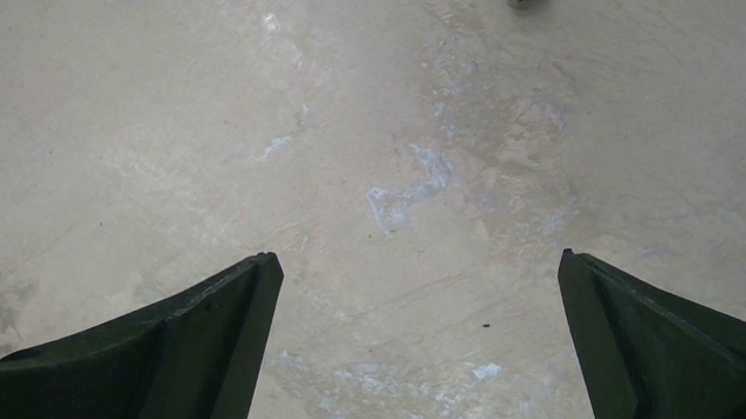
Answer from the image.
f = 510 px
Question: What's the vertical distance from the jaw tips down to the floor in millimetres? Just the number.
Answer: 163

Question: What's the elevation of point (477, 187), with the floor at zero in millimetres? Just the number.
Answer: 0

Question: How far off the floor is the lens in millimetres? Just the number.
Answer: 309

